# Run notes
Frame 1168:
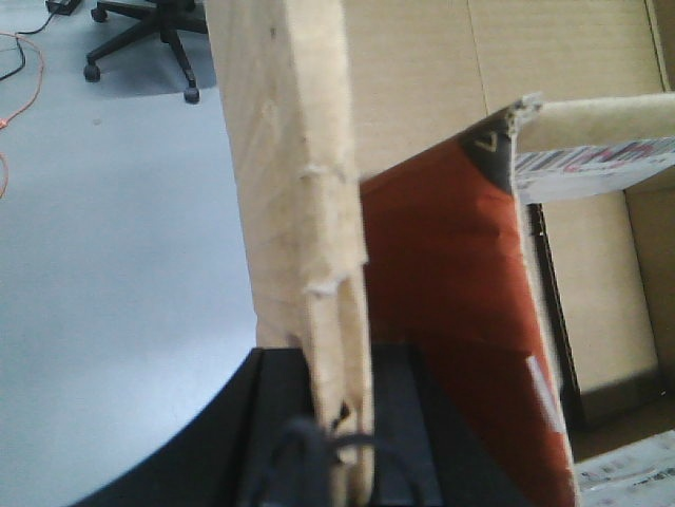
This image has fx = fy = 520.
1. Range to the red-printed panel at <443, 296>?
17.8 cm
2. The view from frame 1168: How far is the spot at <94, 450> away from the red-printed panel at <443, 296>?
133.5 cm
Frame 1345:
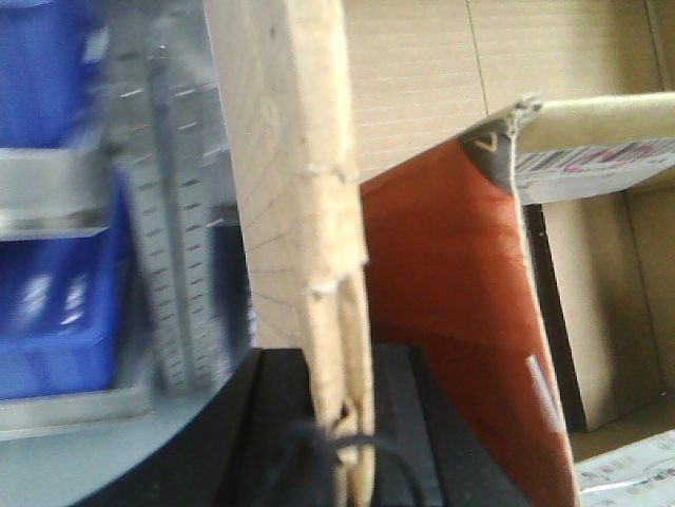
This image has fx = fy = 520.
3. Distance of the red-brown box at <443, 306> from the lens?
16.4 cm
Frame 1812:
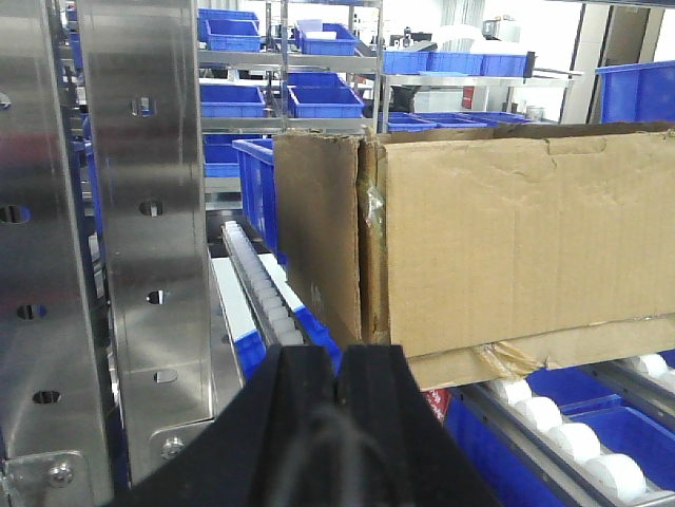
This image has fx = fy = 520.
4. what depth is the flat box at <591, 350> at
43.3 cm
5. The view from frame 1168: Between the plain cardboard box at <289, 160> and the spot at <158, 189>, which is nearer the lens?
the plain cardboard box at <289, 160>
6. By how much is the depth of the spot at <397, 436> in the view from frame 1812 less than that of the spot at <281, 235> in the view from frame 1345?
2.4 cm
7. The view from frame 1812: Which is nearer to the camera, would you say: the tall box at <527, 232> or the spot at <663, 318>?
the tall box at <527, 232>
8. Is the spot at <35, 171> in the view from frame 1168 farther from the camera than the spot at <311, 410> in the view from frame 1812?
yes
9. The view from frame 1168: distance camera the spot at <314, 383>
8.7 cm
